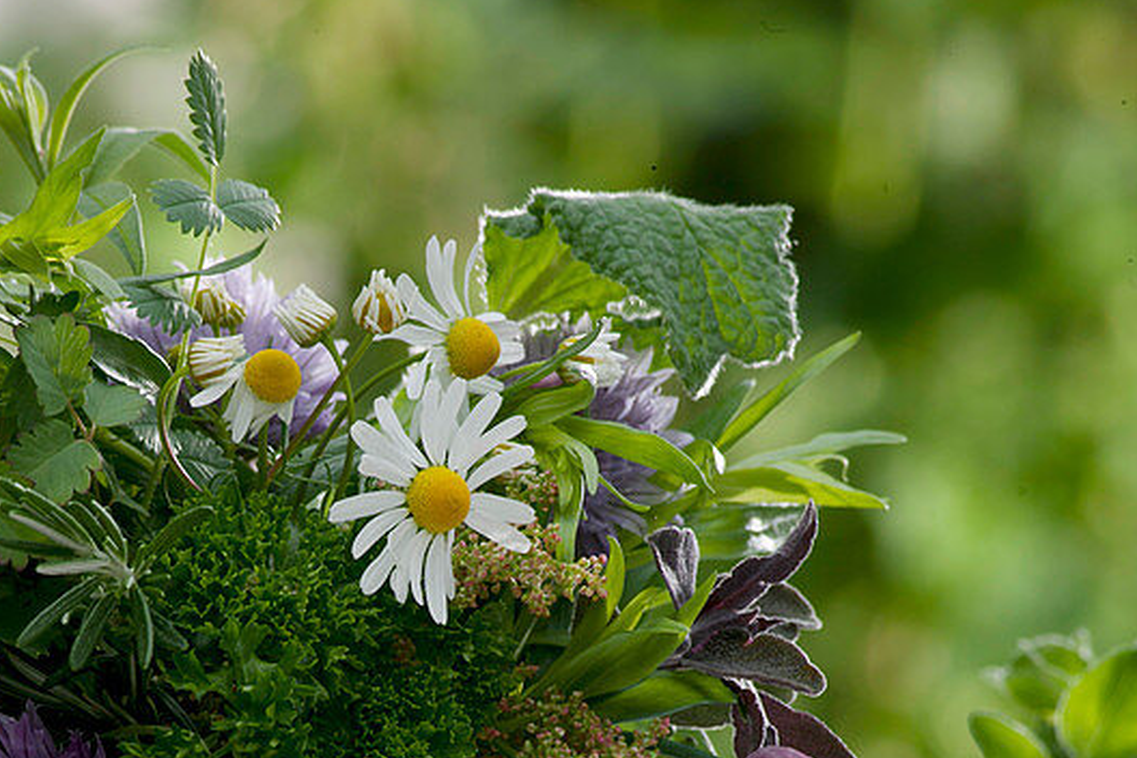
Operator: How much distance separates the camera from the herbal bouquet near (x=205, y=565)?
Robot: 53.8 centimeters
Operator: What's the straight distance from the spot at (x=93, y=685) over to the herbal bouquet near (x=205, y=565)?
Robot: 2.9 centimeters
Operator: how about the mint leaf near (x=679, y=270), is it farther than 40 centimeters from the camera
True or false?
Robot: true
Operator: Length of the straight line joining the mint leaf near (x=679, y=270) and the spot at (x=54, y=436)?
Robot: 9.4 centimeters
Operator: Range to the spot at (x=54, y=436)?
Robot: 53.7 centimeters
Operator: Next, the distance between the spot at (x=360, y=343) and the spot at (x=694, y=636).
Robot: 6.7 centimeters
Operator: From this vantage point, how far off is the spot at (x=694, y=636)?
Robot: 56.5 centimeters
